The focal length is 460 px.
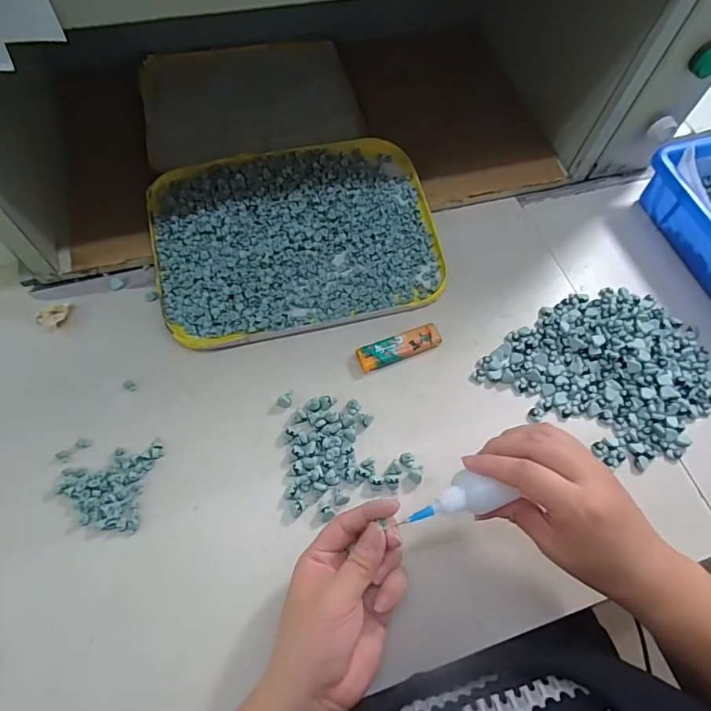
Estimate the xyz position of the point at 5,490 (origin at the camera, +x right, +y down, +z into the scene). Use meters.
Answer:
(-0.273, 0.105, 0.361)

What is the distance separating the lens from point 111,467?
36.9 cm

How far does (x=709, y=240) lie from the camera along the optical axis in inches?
17.84

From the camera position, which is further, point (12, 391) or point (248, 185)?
point (248, 185)

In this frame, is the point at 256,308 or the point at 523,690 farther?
the point at 256,308

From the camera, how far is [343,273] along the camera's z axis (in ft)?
1.49

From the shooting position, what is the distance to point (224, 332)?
0.42 meters

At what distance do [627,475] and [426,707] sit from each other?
24.7 cm

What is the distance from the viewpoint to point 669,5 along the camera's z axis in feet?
1.25

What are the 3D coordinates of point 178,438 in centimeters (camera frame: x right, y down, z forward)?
(-14.7, 6.9, 38.5)

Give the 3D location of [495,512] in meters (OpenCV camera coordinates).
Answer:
(0.095, 0.107, 0.313)

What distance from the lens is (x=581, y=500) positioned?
0.874 ft

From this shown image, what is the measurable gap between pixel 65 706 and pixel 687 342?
597 millimetres

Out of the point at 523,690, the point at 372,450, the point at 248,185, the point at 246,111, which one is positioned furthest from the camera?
the point at 246,111

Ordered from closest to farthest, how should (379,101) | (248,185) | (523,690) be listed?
1. (523,690)
2. (248,185)
3. (379,101)

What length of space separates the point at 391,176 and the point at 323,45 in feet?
0.76

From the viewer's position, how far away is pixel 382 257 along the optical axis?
46.4 cm

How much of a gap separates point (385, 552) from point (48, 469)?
27.6 centimetres

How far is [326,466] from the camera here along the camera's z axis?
1.233ft

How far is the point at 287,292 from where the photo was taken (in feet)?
1.45

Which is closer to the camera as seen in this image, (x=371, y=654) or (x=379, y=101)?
(x=371, y=654)

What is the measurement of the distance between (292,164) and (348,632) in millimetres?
428

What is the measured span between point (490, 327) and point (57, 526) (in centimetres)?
40.2
